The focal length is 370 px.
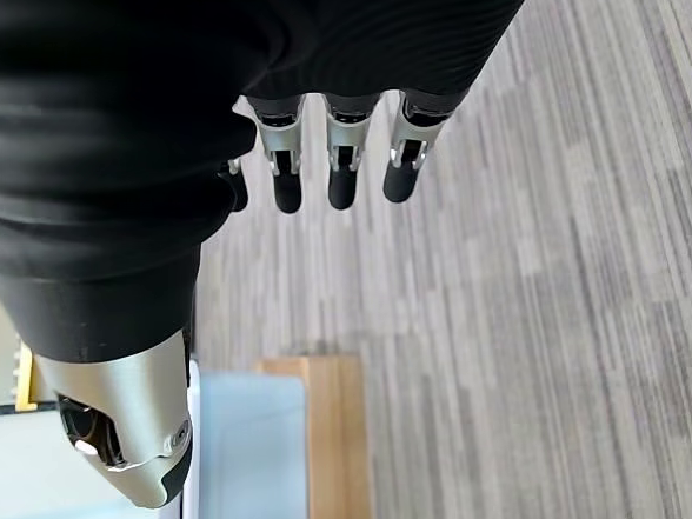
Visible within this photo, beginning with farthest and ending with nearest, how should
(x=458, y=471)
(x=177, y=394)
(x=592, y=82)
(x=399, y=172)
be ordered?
1. (x=458, y=471)
2. (x=592, y=82)
3. (x=399, y=172)
4. (x=177, y=394)

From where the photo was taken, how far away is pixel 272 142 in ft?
0.506

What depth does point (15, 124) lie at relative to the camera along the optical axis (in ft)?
0.140

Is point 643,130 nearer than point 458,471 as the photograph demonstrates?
Yes

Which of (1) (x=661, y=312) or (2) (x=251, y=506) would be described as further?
(2) (x=251, y=506)

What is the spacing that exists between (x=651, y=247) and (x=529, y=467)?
357mm

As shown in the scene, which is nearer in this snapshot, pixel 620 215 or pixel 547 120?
pixel 620 215

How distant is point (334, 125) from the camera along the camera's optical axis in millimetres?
147

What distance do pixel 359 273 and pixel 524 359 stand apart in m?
0.413

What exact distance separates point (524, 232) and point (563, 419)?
280mm

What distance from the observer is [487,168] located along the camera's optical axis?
2.173ft

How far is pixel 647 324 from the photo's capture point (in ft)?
1.584

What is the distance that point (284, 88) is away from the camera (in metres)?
0.094

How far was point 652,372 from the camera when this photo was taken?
1.557ft

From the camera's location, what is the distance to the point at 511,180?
630 mm

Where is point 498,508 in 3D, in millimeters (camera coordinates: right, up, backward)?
(246, -405, -605)

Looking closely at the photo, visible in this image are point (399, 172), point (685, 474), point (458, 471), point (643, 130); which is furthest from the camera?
point (458, 471)

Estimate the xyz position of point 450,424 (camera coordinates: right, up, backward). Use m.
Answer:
(0.190, -0.302, -0.684)

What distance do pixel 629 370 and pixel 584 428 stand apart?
103 millimetres

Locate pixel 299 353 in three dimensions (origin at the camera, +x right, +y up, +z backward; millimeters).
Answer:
(-139, -280, -1086)

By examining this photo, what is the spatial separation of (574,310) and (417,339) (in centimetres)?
28.9

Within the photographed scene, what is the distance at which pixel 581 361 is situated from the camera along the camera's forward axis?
1.746 ft

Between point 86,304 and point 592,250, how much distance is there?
0.610 meters
